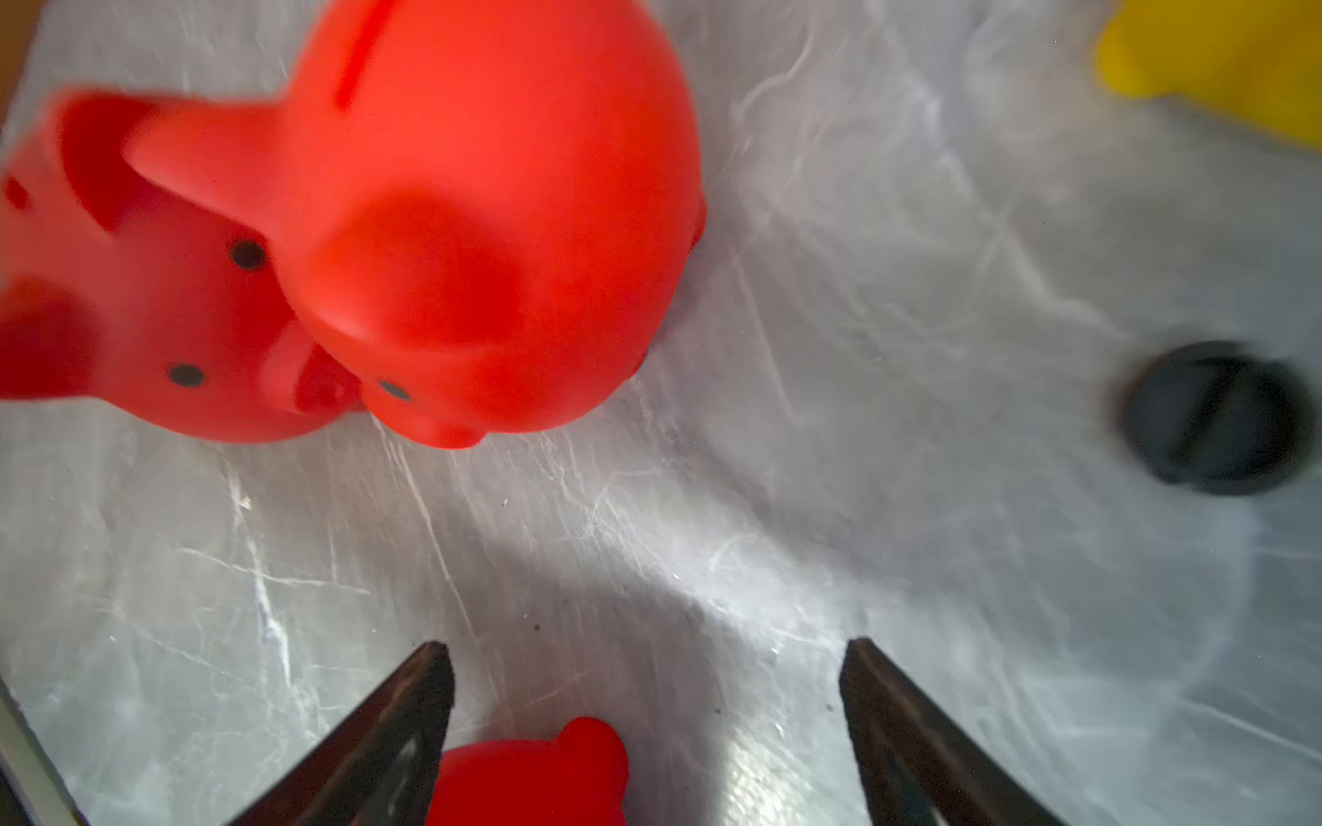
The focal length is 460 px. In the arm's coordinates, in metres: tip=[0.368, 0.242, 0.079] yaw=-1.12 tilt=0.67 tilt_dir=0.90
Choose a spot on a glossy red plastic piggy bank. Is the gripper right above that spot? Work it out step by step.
Glossy red plastic piggy bank: at (507, 784)
Where the gripper would land: (712, 590)
Error right in the image: about -0.048 m
Error up in the image: about -0.041 m
Image right, in the arm's axes = (cos(yaw), sin(yaw)) = (cos(-1.12), sin(-1.12)) = (0.436, -0.900)
Image up, in the arm's axes = (-sin(yaw), cos(yaw)) = (0.900, 0.436)
Move = error right * image right + error up * image up = -0.048 * (0.436, -0.900) + (-0.041) * (0.900, 0.436) = (-0.058, 0.025) m
New position = tip + move = (0.368, 0.242) + (-0.058, 0.025) = (0.310, 0.267) m
Distance to move = sqrt((-0.058)^2 + 0.025^2) = 0.063 m
Lined up (within 0.02 m)? 0.063 >= 0.02, so no
